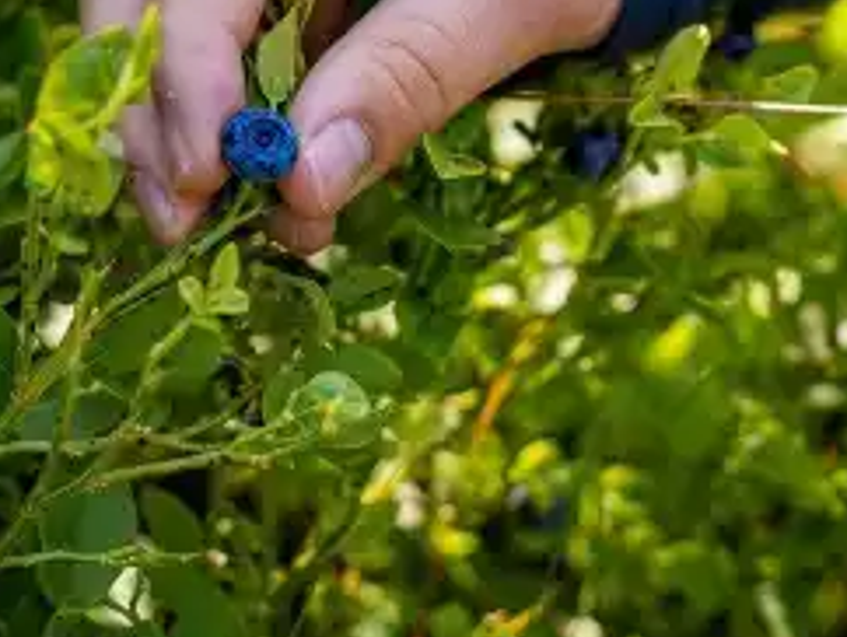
physical length of the green leaf at (89,113) ... 0.040 m.
the green leaf at (89,113) depth from viewpoint ... 0.685 m.
